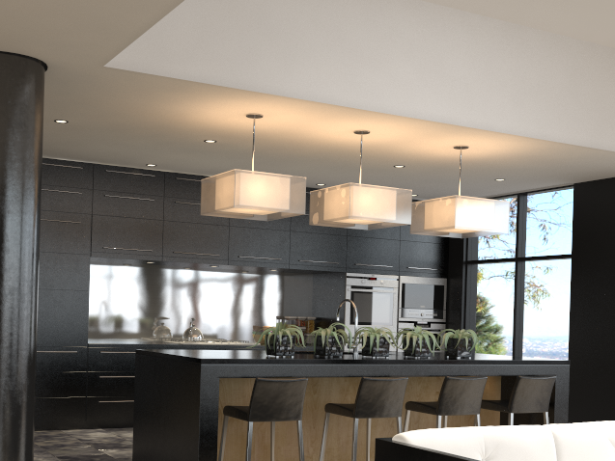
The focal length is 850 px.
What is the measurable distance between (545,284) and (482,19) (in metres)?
3.48

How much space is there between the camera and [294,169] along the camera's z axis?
816 centimetres

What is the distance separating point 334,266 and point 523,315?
2.07m

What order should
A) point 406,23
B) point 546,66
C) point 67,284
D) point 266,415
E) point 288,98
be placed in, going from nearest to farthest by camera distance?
point 266,415 → point 288,98 → point 406,23 → point 546,66 → point 67,284

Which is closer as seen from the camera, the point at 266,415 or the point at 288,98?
the point at 266,415

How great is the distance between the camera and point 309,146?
707 centimetres

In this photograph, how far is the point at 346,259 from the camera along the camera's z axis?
9391 millimetres

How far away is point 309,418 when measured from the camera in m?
6.10

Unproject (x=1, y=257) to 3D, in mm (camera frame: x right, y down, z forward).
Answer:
(-1672, 147, 4573)

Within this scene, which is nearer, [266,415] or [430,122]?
[266,415]

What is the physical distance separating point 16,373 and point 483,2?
13.4ft

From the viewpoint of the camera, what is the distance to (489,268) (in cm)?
968

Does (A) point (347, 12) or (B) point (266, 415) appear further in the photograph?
(A) point (347, 12)

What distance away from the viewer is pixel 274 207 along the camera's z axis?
18.9ft

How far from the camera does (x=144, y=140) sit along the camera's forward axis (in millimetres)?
6950

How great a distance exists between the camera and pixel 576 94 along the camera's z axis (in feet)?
22.6

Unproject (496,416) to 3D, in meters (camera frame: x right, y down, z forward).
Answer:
(1.56, 1.53, 7.02)

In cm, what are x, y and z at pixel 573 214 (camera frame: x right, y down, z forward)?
(260, -14, 861)

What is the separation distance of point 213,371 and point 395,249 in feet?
16.2

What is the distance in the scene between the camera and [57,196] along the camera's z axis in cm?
780

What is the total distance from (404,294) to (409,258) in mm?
415

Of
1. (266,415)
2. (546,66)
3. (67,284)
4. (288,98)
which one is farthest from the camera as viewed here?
(67,284)

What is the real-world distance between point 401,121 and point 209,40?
1566 millimetres
